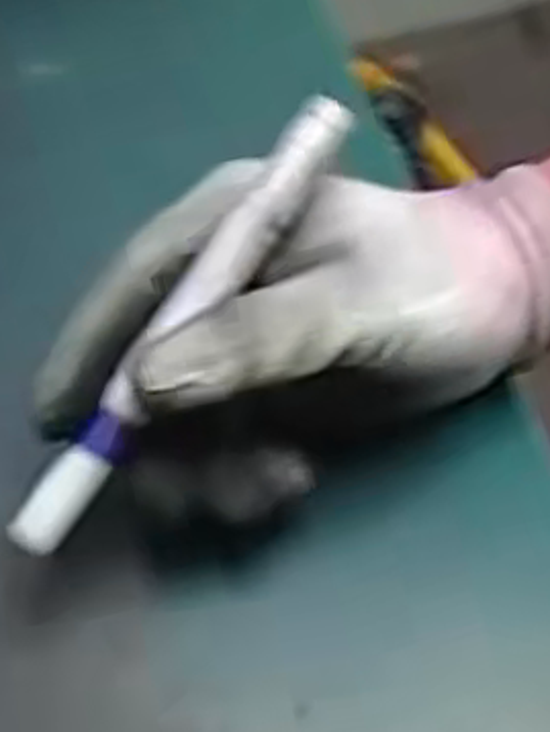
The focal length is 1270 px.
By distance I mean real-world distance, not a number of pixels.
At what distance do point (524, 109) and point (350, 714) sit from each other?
153.3 centimetres

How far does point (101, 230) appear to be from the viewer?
661 millimetres

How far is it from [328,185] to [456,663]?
0.14 metres

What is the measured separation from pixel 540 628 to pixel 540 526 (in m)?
0.03

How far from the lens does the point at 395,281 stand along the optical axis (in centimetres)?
33.9

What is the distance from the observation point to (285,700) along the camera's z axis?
0.35 meters

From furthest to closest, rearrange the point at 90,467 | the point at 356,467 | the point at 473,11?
the point at 473,11 → the point at 356,467 → the point at 90,467

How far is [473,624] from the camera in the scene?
0.36 meters

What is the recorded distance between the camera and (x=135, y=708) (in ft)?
1.15

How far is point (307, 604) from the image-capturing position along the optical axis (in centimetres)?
36.2

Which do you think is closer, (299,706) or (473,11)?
(299,706)

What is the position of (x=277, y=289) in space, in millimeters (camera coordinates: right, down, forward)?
(0, -20, 329)

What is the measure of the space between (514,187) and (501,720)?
5.96 inches

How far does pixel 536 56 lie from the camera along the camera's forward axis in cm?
171.1

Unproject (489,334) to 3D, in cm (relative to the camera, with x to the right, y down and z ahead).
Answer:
(6.0, -0.9, 36.2)

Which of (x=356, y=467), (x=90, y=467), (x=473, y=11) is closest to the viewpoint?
(x=90, y=467)

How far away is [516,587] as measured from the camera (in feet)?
1.19

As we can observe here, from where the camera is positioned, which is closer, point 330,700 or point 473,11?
point 330,700

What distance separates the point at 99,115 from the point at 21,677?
1.147ft

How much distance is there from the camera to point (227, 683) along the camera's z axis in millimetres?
353

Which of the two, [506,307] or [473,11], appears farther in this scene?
[473,11]

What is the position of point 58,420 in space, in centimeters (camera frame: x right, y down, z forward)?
(-5.6, 1.4, 32.8)

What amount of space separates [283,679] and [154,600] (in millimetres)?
43
